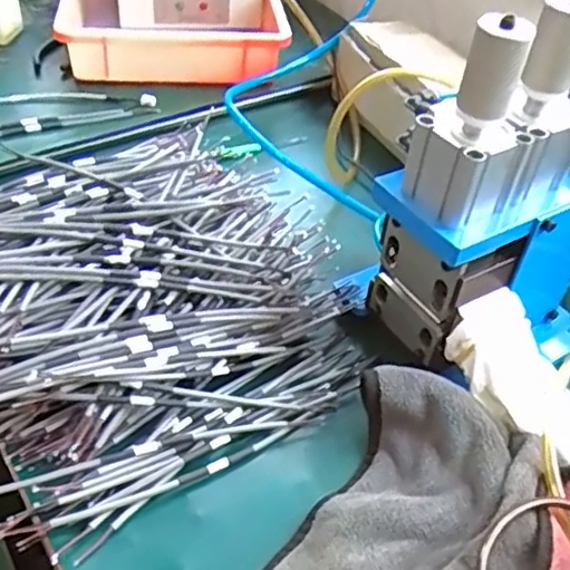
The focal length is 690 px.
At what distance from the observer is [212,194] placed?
540 millimetres

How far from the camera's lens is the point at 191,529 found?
1.362ft

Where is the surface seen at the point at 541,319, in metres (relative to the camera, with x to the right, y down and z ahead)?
(0.200, 0.027, 0.539)

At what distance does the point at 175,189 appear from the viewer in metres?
0.53

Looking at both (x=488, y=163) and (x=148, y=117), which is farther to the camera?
(x=148, y=117)

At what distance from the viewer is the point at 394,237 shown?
480 millimetres

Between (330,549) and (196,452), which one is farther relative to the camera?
(196,452)

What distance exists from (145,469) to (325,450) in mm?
120

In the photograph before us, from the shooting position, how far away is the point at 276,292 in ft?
1.70

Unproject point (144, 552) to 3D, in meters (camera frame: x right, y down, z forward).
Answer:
(-0.082, 0.155, 0.405)

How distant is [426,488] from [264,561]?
0.350ft

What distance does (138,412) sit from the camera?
0.45 meters

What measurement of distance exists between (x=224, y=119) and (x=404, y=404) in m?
0.42

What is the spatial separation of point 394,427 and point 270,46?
1.516 feet

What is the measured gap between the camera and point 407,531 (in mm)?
396

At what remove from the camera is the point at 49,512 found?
40.7cm

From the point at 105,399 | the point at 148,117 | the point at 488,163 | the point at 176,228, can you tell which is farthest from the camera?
the point at 148,117

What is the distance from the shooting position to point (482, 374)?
0.46m

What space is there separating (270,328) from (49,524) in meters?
0.19

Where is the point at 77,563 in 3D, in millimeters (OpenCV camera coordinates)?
(-117, 158, 395)

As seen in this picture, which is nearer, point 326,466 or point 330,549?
point 330,549

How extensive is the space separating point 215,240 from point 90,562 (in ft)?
0.76

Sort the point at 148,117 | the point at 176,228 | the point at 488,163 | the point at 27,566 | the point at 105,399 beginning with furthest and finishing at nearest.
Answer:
the point at 27,566
the point at 148,117
the point at 176,228
the point at 105,399
the point at 488,163
